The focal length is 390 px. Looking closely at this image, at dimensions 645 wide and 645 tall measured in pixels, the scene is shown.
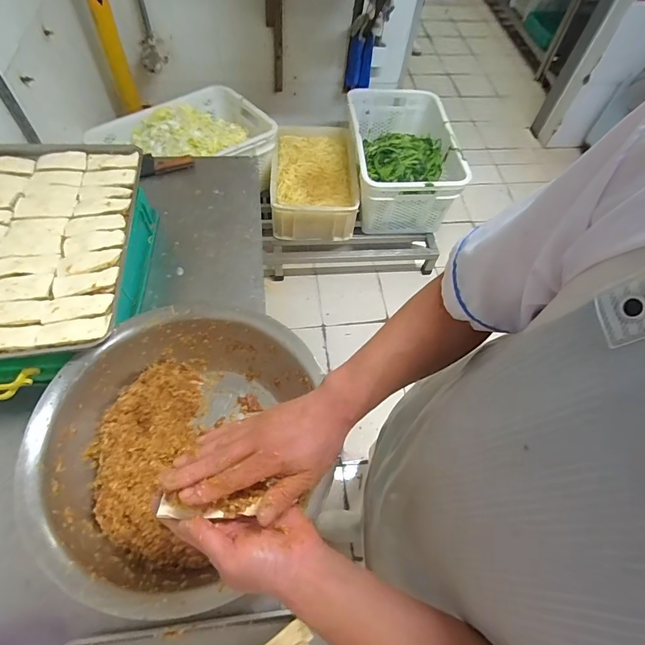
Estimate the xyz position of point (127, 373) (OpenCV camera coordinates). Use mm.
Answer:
(-370, 96, 747)

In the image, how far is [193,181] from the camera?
1.092 meters

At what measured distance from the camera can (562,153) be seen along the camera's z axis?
231.1cm

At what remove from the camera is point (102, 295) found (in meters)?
0.711

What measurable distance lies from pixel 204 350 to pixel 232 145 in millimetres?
1165

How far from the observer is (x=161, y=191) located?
1056 millimetres

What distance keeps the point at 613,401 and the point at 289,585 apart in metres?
0.317

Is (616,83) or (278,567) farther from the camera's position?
(616,83)

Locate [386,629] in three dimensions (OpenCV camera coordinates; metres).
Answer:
(0.058, 0.276, 0.354)

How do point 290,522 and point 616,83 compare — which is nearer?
point 290,522

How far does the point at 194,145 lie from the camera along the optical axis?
1.642 meters

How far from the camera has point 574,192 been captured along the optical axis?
287 millimetres

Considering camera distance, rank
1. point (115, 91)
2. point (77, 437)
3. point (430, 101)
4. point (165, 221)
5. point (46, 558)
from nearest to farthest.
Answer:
point (46, 558) → point (77, 437) → point (165, 221) → point (115, 91) → point (430, 101)

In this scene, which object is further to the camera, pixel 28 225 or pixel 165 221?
pixel 165 221

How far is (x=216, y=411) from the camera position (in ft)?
2.553

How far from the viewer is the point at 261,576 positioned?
1.203 ft

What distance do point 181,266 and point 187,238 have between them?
0.092m

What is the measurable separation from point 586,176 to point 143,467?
2.288 feet

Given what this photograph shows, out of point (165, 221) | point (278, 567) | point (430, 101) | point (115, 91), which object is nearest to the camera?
point (278, 567)

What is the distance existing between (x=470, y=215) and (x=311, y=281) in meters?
0.951

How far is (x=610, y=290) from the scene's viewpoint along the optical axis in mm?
243

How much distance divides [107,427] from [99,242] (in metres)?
0.365

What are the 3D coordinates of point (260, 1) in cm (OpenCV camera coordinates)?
(-25.1, -130.5, 160.1)
